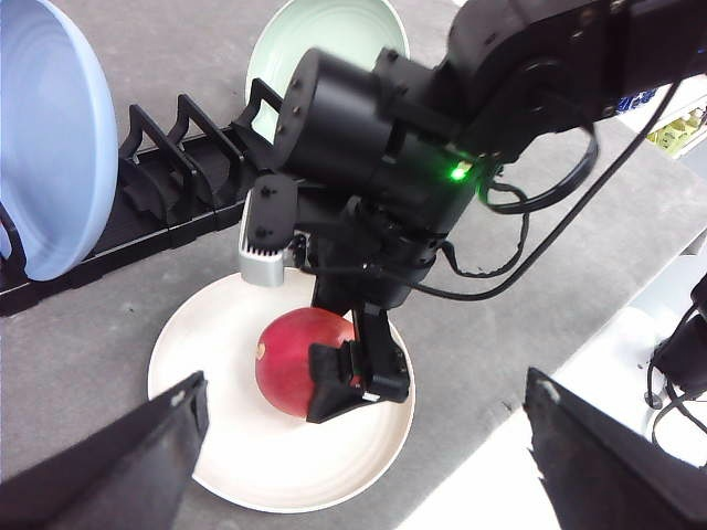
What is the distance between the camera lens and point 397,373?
0.299 m

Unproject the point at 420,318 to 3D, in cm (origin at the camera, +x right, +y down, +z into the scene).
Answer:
(5.2, 5.4, 49.3)

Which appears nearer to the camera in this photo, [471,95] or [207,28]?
[471,95]

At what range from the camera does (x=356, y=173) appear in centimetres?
24.0

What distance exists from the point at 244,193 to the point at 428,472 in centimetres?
31.1

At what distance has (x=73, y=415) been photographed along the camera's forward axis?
0.355 m

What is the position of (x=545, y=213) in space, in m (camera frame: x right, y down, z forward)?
(0.232, -0.066, 0.657)

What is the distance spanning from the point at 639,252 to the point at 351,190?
0.541m

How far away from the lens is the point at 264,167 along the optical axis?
0.540 meters

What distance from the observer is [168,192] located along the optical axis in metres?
0.490

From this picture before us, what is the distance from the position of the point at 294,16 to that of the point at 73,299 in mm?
378

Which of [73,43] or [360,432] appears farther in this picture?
[360,432]

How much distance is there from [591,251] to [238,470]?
0.491 m

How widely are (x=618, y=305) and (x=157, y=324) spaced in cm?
49.0

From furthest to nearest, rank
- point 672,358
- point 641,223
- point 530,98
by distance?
1. point 641,223
2. point 672,358
3. point 530,98

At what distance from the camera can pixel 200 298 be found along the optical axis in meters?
0.413

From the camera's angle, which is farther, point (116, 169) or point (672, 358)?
point (672, 358)

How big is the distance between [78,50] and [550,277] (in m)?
0.496

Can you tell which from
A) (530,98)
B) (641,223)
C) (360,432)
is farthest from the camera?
(641,223)

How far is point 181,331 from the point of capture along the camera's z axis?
0.396 m

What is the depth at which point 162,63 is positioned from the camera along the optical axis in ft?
2.115

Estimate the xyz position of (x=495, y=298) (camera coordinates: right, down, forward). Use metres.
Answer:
(0.136, 0.037, 0.536)

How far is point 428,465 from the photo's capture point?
1.319 feet
